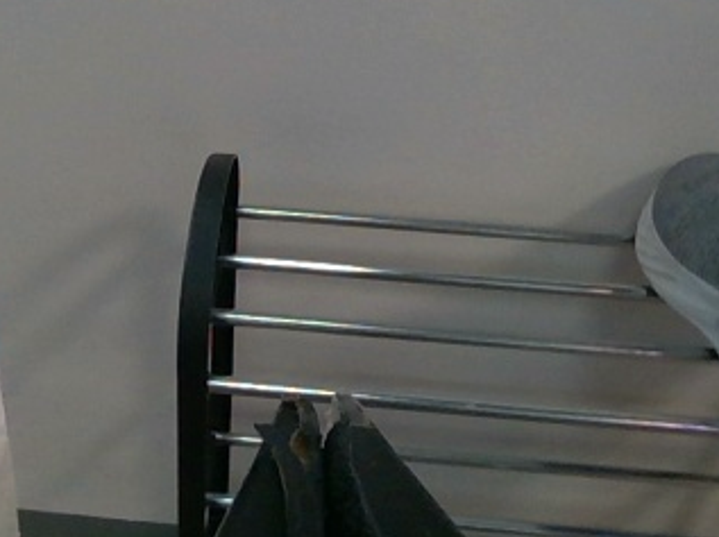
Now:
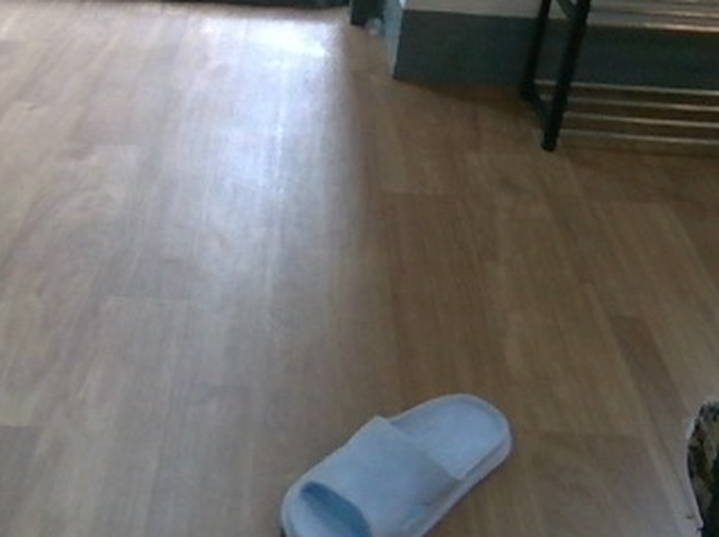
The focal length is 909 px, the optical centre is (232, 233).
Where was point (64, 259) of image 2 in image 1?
hidden
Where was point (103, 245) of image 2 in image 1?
hidden
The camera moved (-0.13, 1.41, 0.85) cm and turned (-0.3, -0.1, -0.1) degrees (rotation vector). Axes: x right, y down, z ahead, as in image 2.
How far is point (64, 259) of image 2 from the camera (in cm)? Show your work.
Same point in image 1: hidden, so can't triangulate
Estimated depth ≈ 101.5 cm
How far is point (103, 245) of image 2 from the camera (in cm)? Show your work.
Same point in image 1: hidden, so can't triangulate
Estimated depth ≈ 104.0 cm
